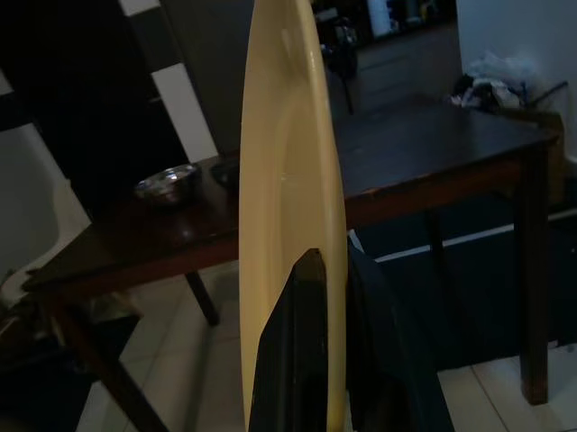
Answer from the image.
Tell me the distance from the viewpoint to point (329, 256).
7.5cm
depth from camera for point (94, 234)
85.3cm
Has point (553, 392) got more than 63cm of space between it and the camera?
Yes
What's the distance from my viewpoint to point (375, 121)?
100.4cm
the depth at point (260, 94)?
18.0cm
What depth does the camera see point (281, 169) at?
18.1cm
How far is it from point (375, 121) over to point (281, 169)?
88.6cm
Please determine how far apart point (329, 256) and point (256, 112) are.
13.0cm
